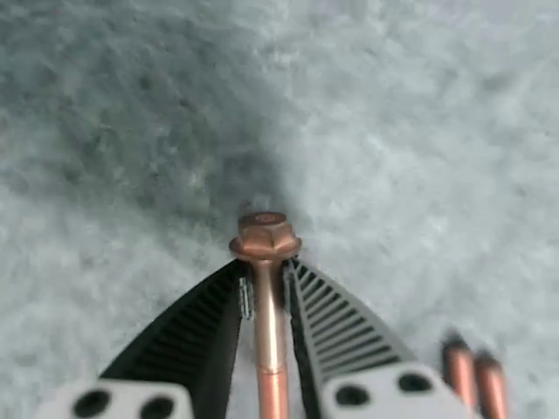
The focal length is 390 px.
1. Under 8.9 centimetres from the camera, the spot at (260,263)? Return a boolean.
False
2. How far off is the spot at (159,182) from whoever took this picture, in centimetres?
About 12.4 centimetres.
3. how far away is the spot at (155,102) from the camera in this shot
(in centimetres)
About 11.8 centimetres.
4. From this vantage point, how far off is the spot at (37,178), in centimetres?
About 12.0 centimetres.
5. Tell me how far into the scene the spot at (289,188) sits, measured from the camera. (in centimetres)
About 12.9 centimetres.
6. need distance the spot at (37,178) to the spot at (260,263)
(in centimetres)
About 7.3 centimetres.
